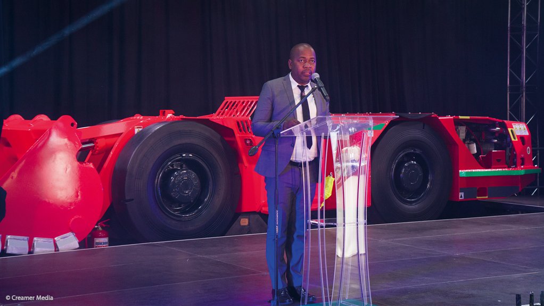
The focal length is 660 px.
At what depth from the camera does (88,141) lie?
6.25 meters

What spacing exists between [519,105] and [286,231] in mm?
8934

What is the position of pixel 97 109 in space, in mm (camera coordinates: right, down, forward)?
(-2080, -521, 7848)

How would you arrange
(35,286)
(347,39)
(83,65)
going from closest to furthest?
(35,286) → (83,65) → (347,39)

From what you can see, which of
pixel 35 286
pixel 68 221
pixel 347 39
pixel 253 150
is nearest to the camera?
pixel 253 150

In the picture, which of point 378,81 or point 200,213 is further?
point 378,81

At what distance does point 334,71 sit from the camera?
998cm

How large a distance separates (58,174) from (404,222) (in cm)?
399

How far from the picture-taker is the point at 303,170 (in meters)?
3.81

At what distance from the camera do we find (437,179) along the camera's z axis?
7844 mm

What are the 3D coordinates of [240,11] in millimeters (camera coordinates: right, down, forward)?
(-428, -1939, 9039)

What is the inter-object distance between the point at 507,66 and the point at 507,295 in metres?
8.61

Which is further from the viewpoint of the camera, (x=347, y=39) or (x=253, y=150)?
(x=347, y=39)

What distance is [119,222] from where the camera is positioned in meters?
6.29

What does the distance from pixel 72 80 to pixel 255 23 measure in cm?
277

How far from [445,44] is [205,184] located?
21.1 ft

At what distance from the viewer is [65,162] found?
5.69 metres

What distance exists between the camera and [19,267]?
5105 mm

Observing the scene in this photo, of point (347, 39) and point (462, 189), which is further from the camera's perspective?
point (347, 39)

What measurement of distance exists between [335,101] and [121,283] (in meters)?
5.97

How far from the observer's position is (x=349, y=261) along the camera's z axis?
3.62m

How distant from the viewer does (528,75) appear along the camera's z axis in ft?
40.1

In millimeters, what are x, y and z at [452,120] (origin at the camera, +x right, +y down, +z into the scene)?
(2181, -398, 7938)
